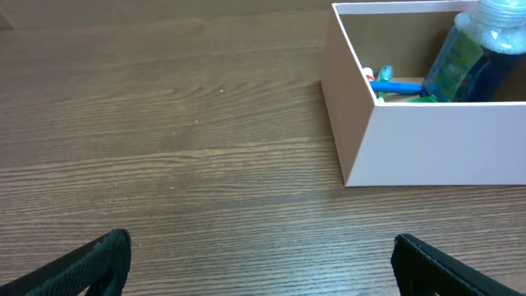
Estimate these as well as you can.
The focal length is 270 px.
**Question:** How far must the end effector move forward until its tips are level with the bottle @ (482, 52)? (in inches) Number only.
**Answer:** 7.9

**Question:** State whether the bottle @ (482, 52) appears left or right of the gripper.
**Answer:** right

**Question:** How far vertically does the bottle @ (482, 52) sit from the gripper's forward line, in the gripper's own frame? (in inches)
**Answer:** 1.7 up

